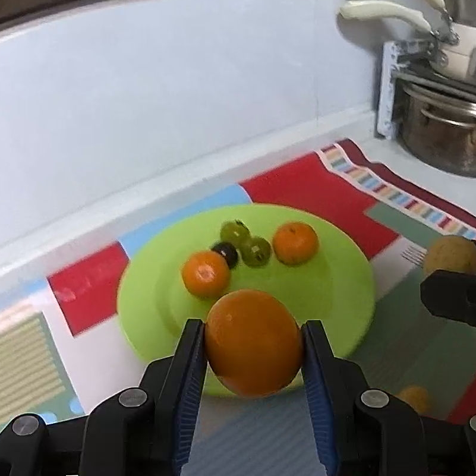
> Starting above the orange at <252, 337>, does the gripper need to move right in the image to reach the yellow fruit at <450, 254>? Answer in JSON.
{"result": "yes"}
> Someone behind the camera is looking at the yellow fruit at <450, 254>. Which way should they turn their head to see the orange at <252, 337>, left or right? Answer in JSON.
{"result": "left"}
